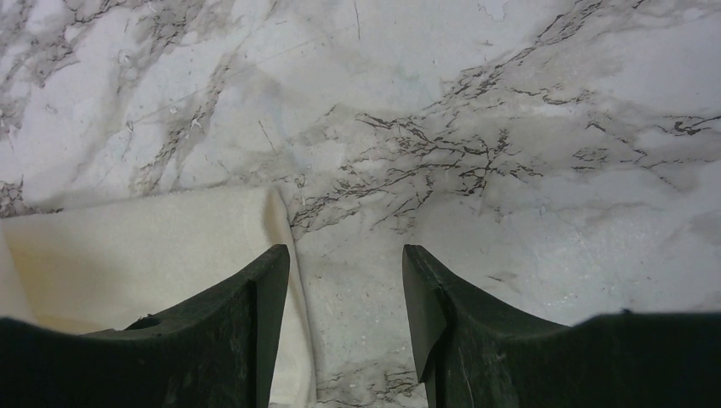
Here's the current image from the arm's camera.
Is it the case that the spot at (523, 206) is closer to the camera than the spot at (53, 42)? Yes.
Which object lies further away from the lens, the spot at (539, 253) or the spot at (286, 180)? The spot at (286, 180) lies farther out.
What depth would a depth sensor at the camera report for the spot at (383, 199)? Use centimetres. That's 21 cm.
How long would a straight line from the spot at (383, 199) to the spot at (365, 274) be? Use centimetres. I get 5 cm.
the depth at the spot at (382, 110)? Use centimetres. Maybe 20 cm.
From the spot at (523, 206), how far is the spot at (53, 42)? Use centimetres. 34 cm
